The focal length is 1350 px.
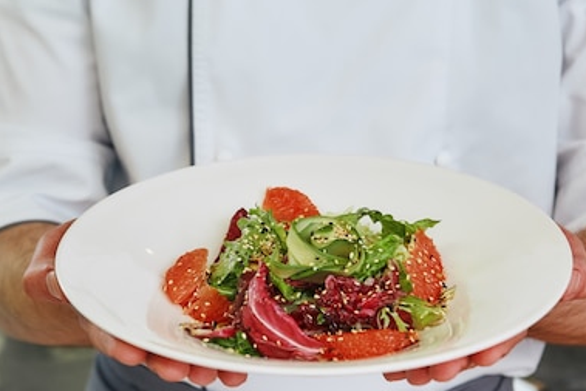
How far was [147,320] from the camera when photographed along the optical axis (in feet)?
2.92

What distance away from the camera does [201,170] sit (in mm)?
1064

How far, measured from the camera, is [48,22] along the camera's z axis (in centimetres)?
122

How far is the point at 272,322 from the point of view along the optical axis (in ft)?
2.91

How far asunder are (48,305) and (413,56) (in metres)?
0.38

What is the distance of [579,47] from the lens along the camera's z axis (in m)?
1.21

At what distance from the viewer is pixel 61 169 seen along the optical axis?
1.22m

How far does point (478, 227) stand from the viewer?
3.29 ft

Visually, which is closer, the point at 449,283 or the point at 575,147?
the point at 449,283

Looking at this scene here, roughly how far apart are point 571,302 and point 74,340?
442 mm

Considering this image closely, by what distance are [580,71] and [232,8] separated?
0.32 metres

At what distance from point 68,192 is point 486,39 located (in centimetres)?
40

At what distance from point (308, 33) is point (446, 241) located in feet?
0.84

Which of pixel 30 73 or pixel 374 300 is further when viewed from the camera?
pixel 30 73

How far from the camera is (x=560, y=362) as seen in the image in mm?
1704

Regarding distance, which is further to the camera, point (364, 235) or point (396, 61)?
point (396, 61)

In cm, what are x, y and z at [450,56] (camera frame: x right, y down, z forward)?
(14, -12, 117)

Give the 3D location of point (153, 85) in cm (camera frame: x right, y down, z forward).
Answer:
(-12, -10, 120)

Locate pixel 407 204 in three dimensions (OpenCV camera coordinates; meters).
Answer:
(0.09, 0.01, 1.06)

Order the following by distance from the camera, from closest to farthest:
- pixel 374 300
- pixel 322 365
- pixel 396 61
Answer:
pixel 322 365 → pixel 374 300 → pixel 396 61

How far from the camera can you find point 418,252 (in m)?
0.96

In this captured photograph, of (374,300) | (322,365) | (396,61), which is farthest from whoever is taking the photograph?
(396,61)

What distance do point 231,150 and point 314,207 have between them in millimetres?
164
